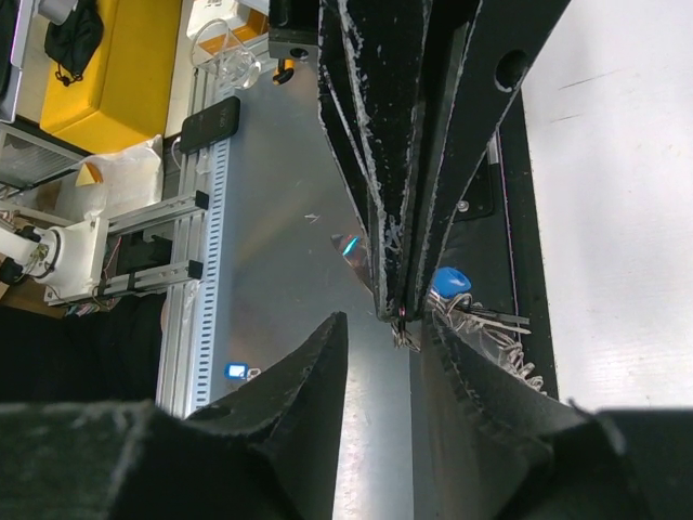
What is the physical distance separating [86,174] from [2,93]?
2318 mm

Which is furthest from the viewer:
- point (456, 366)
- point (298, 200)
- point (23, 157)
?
point (23, 157)

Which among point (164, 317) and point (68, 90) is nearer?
point (164, 317)

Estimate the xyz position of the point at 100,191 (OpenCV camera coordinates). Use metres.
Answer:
(-1.263, -0.355, 2.522)

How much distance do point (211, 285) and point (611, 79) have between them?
24.78 inches

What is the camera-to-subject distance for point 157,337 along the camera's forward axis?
928 millimetres

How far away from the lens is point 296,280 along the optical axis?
678 mm

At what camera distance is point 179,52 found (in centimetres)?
249.8

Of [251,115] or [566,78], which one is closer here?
[566,78]

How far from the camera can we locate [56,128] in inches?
89.48

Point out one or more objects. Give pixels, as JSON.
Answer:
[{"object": "bright blue key", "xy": [450, 282]}]

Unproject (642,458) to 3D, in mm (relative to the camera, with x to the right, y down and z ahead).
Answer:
(20, 13, 29)

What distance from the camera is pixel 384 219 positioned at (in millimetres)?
127

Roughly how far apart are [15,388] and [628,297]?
3.146ft

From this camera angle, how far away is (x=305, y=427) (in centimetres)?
7.2

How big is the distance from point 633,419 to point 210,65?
1.020 meters

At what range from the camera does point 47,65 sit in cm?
235.7

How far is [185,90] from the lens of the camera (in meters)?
2.378
